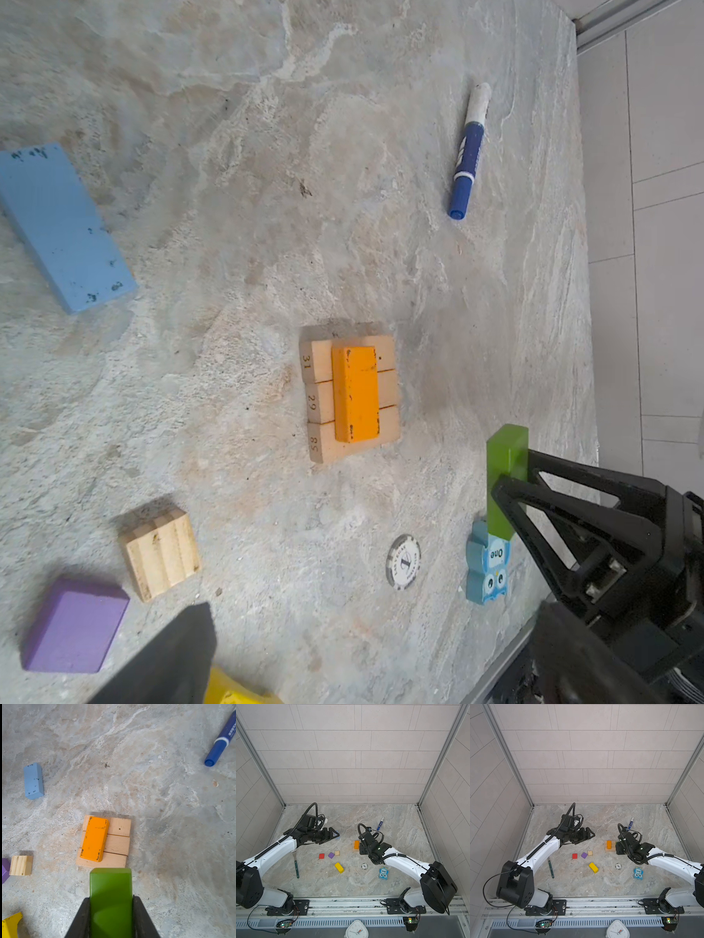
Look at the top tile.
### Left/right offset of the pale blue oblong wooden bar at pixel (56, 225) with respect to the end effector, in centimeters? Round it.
13 cm to the left

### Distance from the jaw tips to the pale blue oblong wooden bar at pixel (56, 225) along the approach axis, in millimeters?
125 mm

